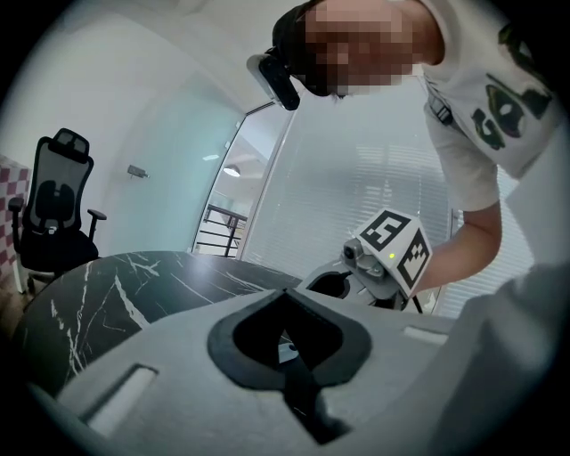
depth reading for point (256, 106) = 148.8 cm
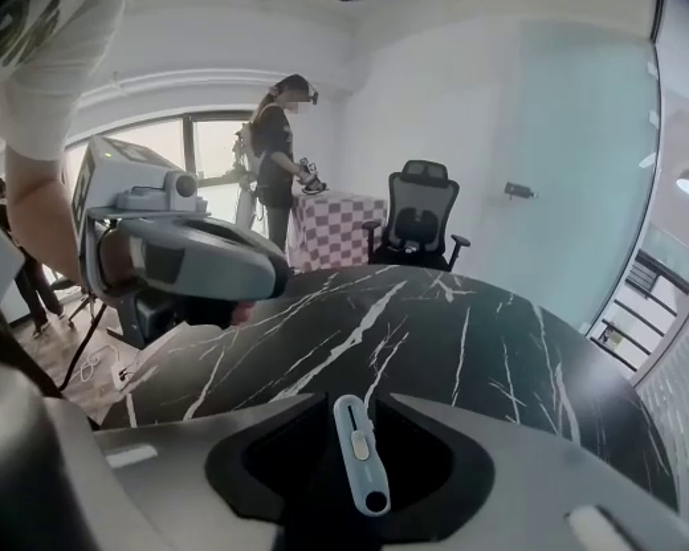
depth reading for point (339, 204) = 130.7 cm
